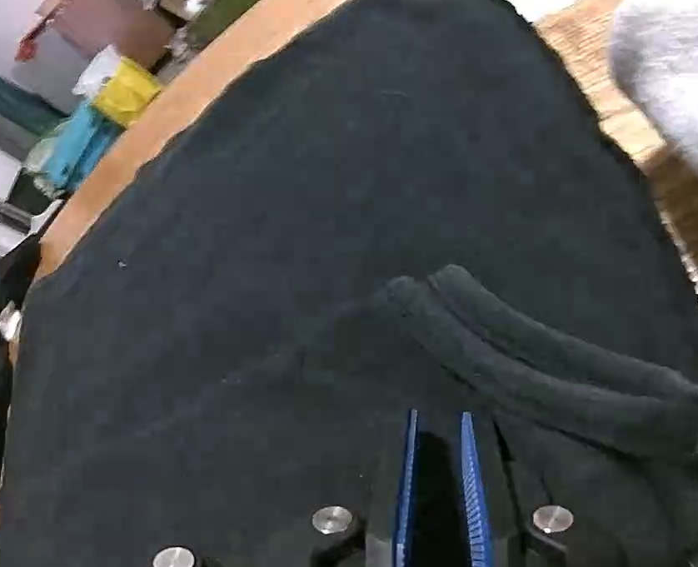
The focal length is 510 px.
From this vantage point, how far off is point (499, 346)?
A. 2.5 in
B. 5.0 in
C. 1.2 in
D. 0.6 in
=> B.
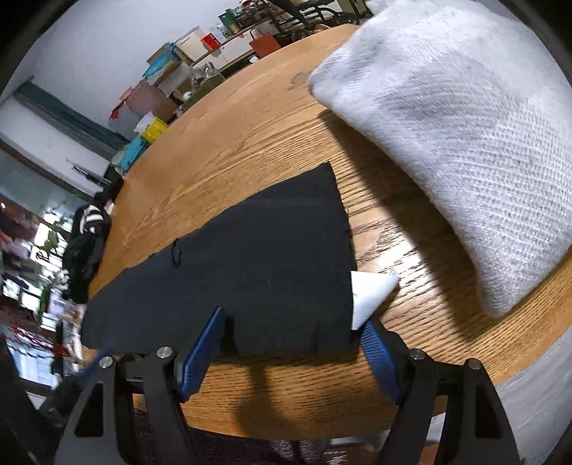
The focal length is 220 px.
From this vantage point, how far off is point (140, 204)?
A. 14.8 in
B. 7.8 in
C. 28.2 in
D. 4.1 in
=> A.
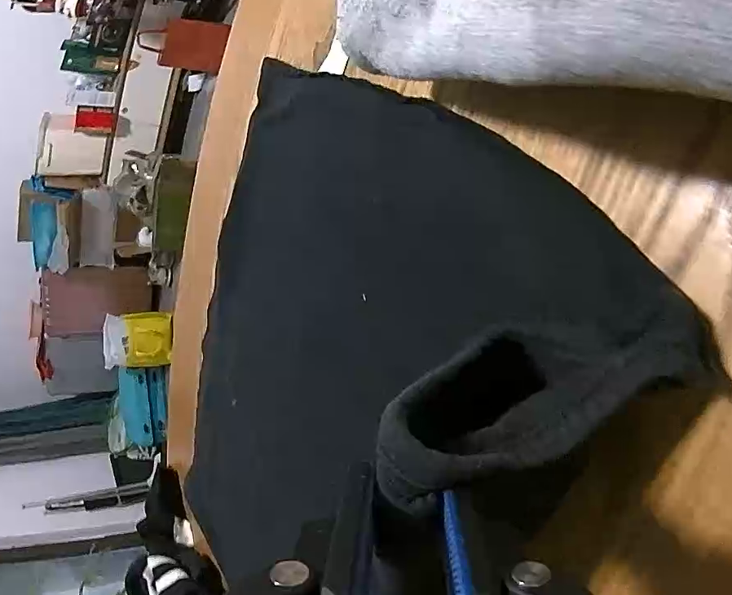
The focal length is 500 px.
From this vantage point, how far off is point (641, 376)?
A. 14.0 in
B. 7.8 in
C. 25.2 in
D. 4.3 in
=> D.
